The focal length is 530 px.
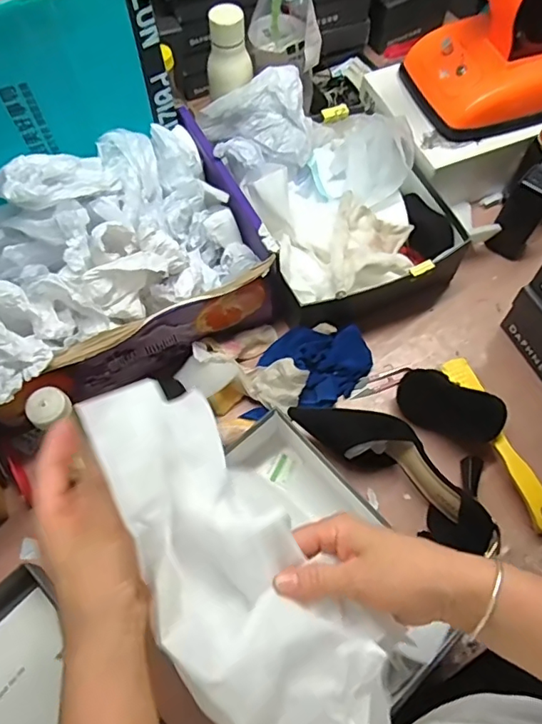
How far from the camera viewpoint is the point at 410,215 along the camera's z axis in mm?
765

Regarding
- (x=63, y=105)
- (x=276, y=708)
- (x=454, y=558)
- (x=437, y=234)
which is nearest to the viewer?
(x=276, y=708)

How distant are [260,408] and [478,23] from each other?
0.602 meters

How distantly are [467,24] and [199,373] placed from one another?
598 mm

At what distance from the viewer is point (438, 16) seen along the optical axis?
102.7 cm

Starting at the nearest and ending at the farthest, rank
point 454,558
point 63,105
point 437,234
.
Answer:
point 454,558 < point 63,105 < point 437,234

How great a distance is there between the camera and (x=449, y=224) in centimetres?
73.2

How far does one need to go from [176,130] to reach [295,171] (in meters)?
0.184

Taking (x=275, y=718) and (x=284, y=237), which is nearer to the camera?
(x=275, y=718)

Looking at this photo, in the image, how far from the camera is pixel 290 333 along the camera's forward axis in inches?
27.37

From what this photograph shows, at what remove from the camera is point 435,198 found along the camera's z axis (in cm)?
74.6

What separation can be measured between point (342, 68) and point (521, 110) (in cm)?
32.3

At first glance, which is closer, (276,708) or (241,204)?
(276,708)

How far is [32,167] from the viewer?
0.614 m

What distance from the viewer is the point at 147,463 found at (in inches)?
12.53

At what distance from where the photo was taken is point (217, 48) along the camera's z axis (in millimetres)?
737

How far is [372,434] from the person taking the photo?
2.062ft

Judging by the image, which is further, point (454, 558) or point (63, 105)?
point (63, 105)

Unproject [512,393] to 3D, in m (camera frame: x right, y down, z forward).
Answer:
(0.319, 0.041, 0.698)

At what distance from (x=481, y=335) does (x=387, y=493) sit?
27.2 cm

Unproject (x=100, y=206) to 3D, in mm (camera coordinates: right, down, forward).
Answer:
(-212, -192, 654)

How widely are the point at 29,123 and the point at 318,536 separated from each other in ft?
1.955

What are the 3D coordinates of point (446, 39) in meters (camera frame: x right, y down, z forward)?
(0.243, -0.447, 0.733)
